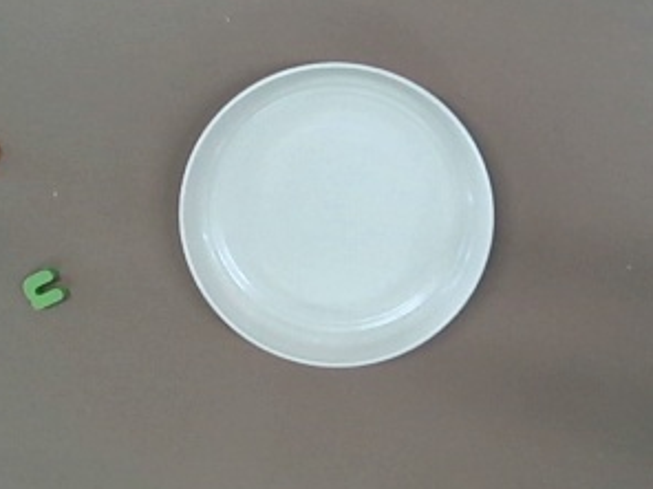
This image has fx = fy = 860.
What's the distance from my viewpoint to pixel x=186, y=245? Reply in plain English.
Pixel x=186, y=245 has a depth from the camera of 0.550 meters.
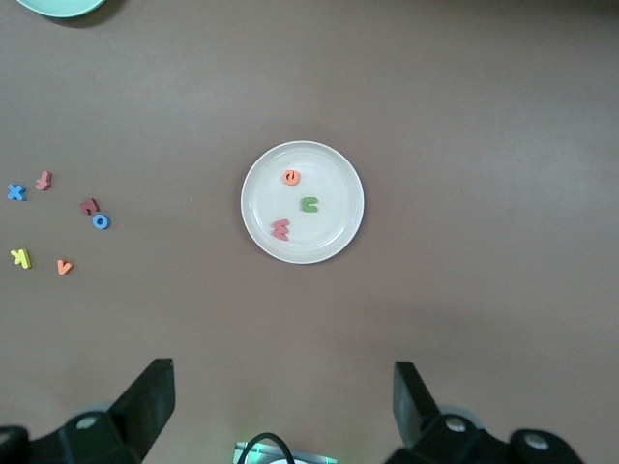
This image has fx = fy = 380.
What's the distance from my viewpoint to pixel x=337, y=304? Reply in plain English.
Pixel x=337, y=304 has a depth from the camera of 0.656 meters.
